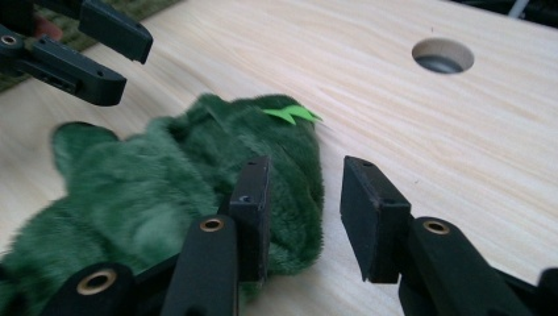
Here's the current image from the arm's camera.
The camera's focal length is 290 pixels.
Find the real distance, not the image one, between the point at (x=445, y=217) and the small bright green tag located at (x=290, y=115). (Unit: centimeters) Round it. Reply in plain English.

Taking depth into account, the point at (x=445, y=217) and the small bright green tag located at (x=290, y=115) are 11 centimeters apart.

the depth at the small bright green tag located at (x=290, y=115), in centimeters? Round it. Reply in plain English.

The camera sees the small bright green tag located at (x=290, y=115) at a depth of 17 centimeters.

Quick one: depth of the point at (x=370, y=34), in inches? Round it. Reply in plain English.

From where the picture was taken, the point at (x=370, y=34) is about 11 inches away.

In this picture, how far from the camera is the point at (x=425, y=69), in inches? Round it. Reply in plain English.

The point at (x=425, y=69) appears at a camera distance of 10 inches.

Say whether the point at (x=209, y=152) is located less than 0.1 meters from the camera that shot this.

Nope.

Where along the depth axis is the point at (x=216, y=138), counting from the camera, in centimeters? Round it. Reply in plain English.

The depth of the point at (x=216, y=138) is 17 centimeters.

